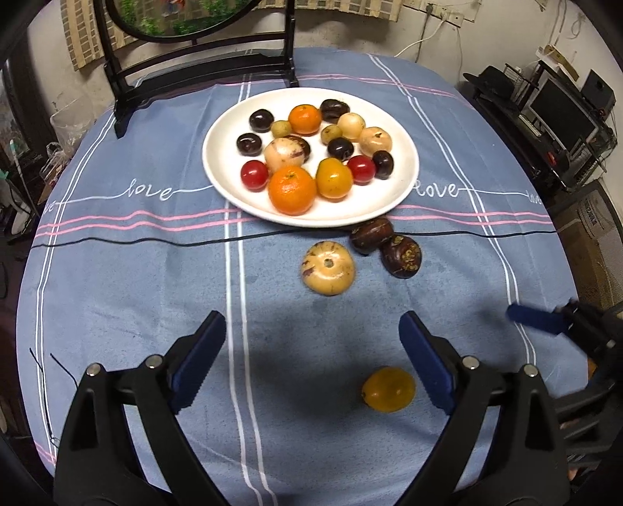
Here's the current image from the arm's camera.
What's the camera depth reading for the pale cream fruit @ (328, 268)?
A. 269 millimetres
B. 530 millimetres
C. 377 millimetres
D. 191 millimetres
D
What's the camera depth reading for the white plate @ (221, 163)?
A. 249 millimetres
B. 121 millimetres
A
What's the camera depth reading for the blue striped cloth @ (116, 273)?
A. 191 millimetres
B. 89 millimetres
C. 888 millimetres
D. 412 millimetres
A
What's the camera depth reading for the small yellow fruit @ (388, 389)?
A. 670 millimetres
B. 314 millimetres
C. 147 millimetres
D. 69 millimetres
C
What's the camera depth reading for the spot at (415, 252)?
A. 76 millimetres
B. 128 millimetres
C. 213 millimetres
C
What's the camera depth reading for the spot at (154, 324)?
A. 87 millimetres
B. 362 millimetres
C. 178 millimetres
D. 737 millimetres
C
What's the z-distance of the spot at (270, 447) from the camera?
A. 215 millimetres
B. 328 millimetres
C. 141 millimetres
C
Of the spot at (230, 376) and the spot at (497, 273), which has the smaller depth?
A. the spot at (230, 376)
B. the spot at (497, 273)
A
